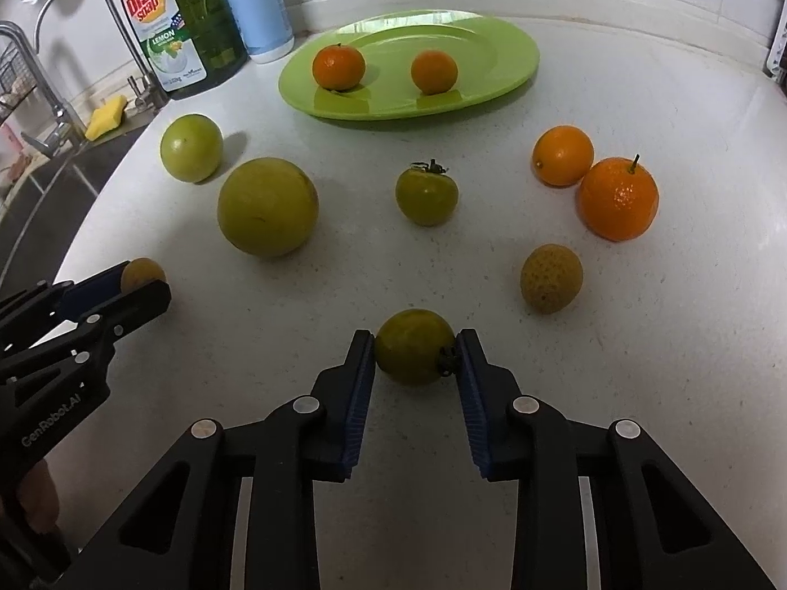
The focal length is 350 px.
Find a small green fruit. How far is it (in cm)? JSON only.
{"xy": [414, 346], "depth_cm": 10.9}
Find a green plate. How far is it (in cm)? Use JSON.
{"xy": [494, 45], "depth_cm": 26.6}
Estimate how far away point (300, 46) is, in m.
0.356
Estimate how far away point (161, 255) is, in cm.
18.6
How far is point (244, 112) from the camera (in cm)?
27.4
